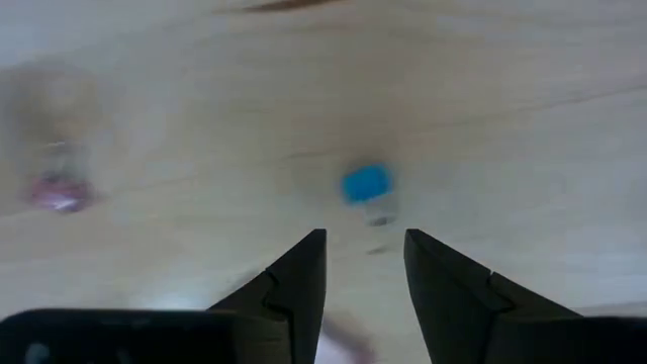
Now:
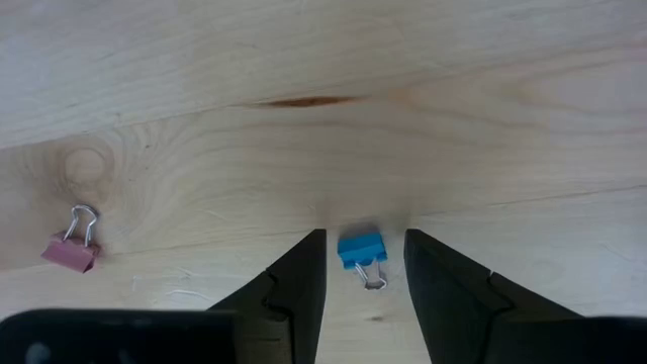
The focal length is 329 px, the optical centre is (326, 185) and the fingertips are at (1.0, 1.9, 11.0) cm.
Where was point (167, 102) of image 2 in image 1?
[144, 13]
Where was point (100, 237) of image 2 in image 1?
[84, 175]
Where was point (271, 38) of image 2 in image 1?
out of view
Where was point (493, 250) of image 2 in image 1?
[505, 166]
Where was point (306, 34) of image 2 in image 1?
out of view
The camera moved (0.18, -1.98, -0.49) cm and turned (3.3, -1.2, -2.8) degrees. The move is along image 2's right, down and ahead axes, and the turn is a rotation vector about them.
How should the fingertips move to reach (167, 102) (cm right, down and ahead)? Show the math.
In image 1: (144, 13)
Lens distortion: small
Without the rotation = (144, 13) rotated by (-3.3, 1.2, 2.8) degrees = (166, 30)
Shift in y = 30 - 102 = -72 px
Pixels from centre = 30 - 185 = -155 px
Depth = (focal length · move down - pixels from centre · move ahead) / shift = (329 · (-1.98) - (-155) · (-0.49)) / (-72) = (-651.42 - 75.95) / (-72) = -727.37 / (-72) = 10.1 cm
Right of the camera = (x - centre x) · depth / focal length = (167 - 326) · 10.1 / 329 = -4.9 cm
Down from the camera = (y - centre y) · depth / focal length = (102 - 185) · 10.1 / 329 = -2.5 cm
From the fingertips = (right, down, depth) - fingertips = (-4.9, -2.5, 10.1) - (1.0, 1.9, 11.0) = (-5.9, -4.4, -0.9) cm
If I closed now, would that point be between the fingertips? no
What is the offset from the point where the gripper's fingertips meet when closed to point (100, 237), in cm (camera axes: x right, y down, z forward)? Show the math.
In image 1: (84, 175)
Lens distortion: small
Without the rotation = (84, 175) rotated by (-3.3, 1.2, 2.8) degrees = (95, 182)
Shift in y = 182 - 237 = -55 px
Pixels from centre = 182 - 185 = -3 px
Depth = (focal length · move down - pixels from centre · move ahead) / shift = (329 · (-1.98) - (-3) · (-0.49)) / (-55) = (-651.42 - 1.47) / (-55) = -652.89 / (-55) = 11.9 cm
Right of the camera = (x - centre x) · depth / focal length = (100 - 326) · 11.9 / 329 = -8.2 cm
Down from the camera = (y - centre y) · depth / focal length = (237 - 185) · 11.9 / 329 = 1.9 cm
From the fingertips = (right, down, depth) - fingertips = (-8.2, 1.9, 11.9) - (1.0, 1.9, 11.0) = (-9.2, 0.0, 0.9) cm
If I closed now, would that point be between the fingertips? no
